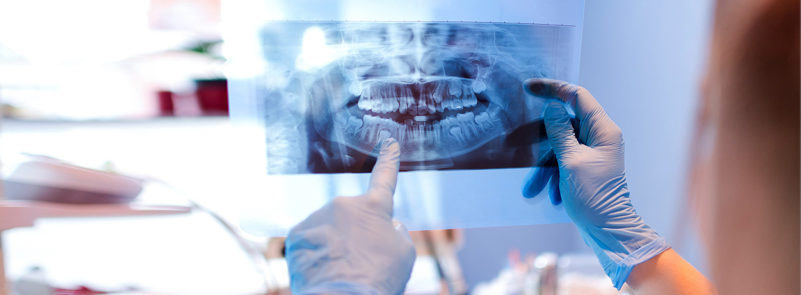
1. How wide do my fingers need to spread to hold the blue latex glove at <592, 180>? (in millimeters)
90 millimeters
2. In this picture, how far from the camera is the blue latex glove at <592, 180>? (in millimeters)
307 millimeters
